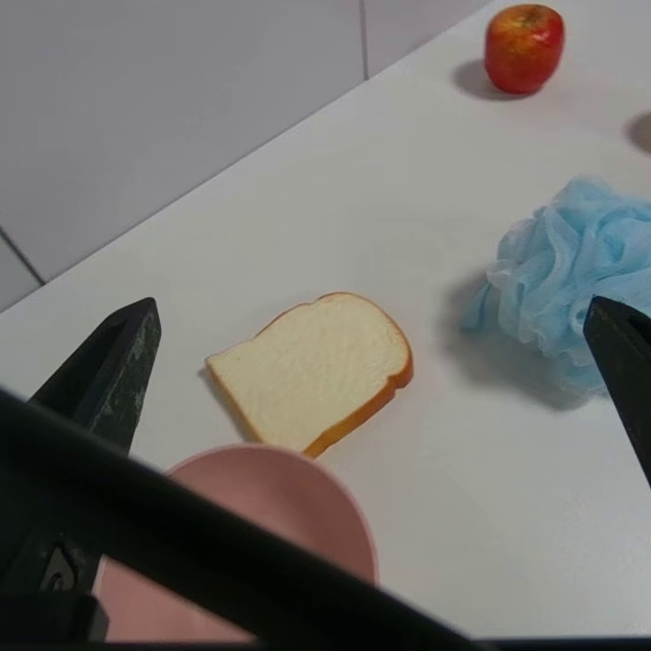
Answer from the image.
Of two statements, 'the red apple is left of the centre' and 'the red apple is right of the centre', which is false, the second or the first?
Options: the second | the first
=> the first
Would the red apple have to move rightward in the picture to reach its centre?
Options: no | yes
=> no
